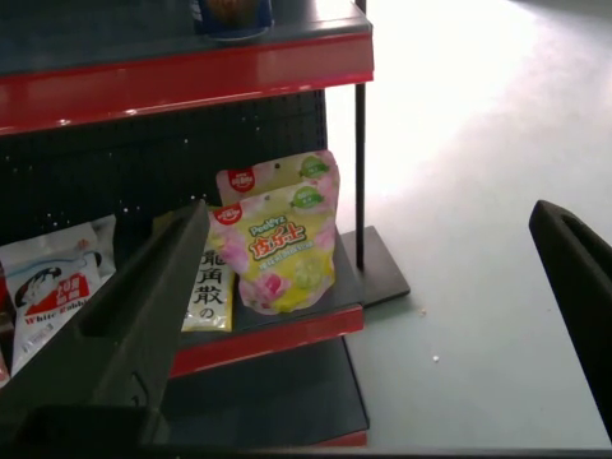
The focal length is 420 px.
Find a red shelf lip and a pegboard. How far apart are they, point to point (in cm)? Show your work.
Red shelf lip: at (26, 102), depth ≈ 31.4 cm
Pegboard: at (21, 185), depth ≈ 72.3 cm
Gap across the image ≈ 31.0 cm
Depth gap = 72.3 − 31.4 = 40.9 cm
Straight-line distance = √(gap across the image² + depth gap²) = √(31.0² + 40.9²) = 51.3 cm
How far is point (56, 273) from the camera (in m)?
0.655
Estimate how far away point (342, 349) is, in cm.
108.2
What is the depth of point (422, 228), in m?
1.546
